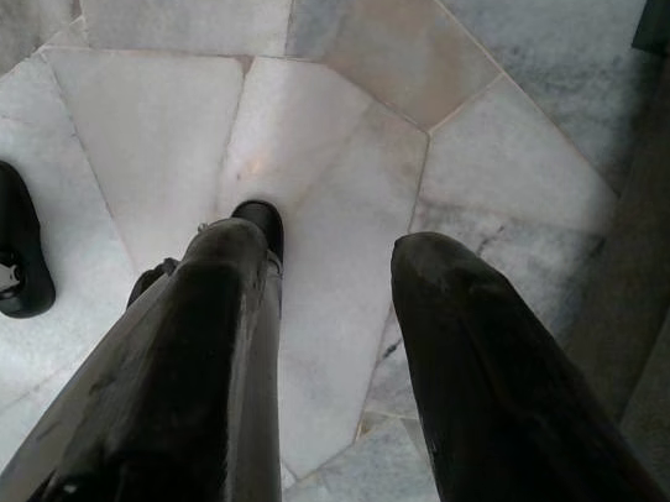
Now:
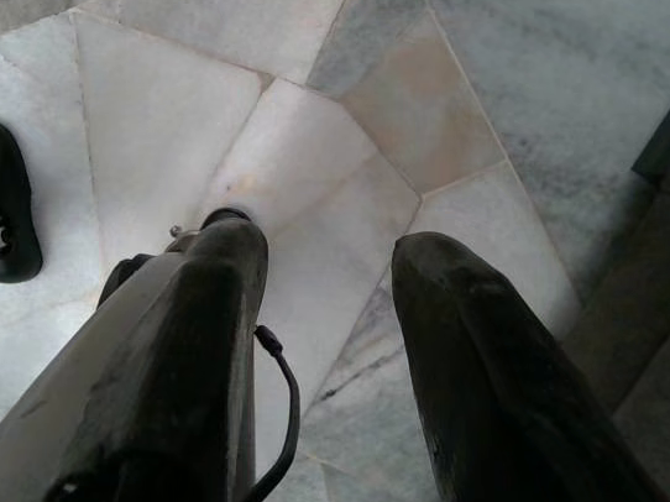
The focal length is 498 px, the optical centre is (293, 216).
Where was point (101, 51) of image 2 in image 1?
[81, 79]
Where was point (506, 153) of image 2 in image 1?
[500, 67]
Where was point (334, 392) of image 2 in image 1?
[395, 347]
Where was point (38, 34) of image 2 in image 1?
[17, 80]
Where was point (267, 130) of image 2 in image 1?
[260, 110]
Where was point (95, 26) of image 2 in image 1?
[68, 57]
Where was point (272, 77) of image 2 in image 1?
[251, 57]
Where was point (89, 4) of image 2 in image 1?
[57, 37]
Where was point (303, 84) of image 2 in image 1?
[282, 56]
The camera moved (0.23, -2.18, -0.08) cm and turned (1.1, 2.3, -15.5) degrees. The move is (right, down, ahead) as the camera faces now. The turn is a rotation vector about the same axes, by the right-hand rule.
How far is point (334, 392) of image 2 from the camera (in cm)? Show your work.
Same point in image 1: (395, 347)
Lens distortion: small
Without the rotation = (395, 347) rotated by (-1.1, -2.3, 15.5) degrees = (335, 376)
Shift in y = 376 − 392 = -16 px
Pixels from centre = 376 − 216 = 160 px
Depth = (focal length × move down − pixels from centre × move ahead) / shift = (498 × (-2.18) − 160 × (-0.08)) / (-16) = (-1085.64 − (-12.8)) / (-16) = -1072.84 / (-16) = 67.1 cm
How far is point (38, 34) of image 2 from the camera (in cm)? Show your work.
Same point in image 1: (17, 80)
Lens distortion: small
Without the rotation = (17, 80) rotated by (-1.1, -2.3, 15.5) degrees = (39, 15)
Shift in y = 15 − 34 = -19 px
Pixels from centre = 15 − 216 = -201 px
Depth = (focal length × move down − pixels from centre × move ahead) / shift = (498 × (-2.18) − (-201) × (-0.08)) / (-19) = (-1085.64 − 16.08) / (-19) = -1101.72 / (-19) = 58.0 cm
